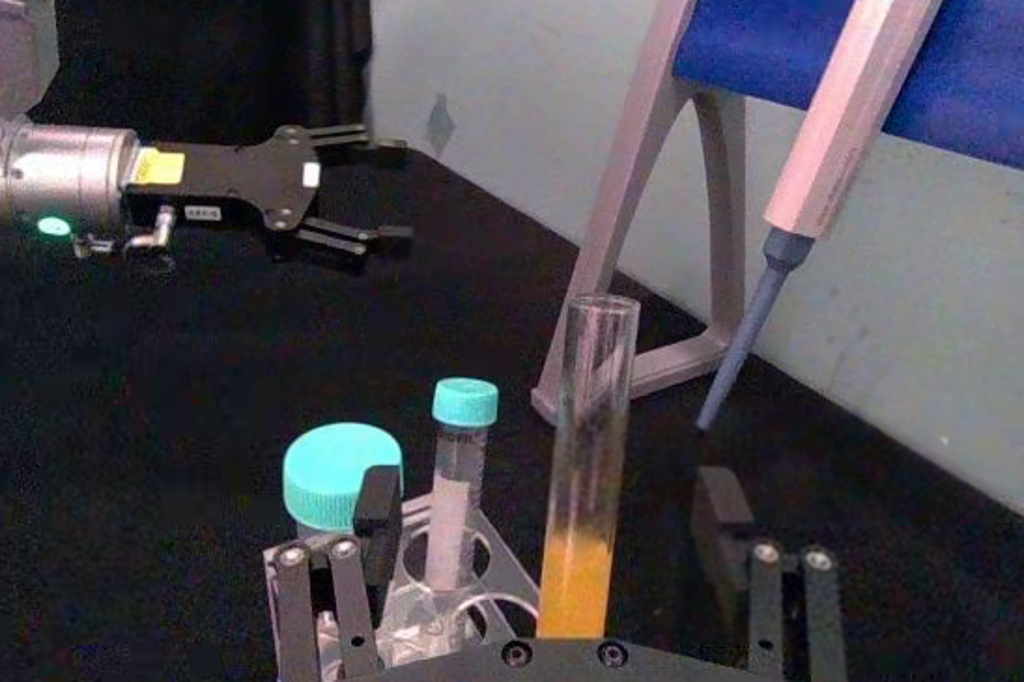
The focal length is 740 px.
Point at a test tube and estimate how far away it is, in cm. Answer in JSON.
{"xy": [464, 404], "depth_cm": 24.0}
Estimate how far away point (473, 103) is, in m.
0.80
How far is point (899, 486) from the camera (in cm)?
39.9
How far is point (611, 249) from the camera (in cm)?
40.2
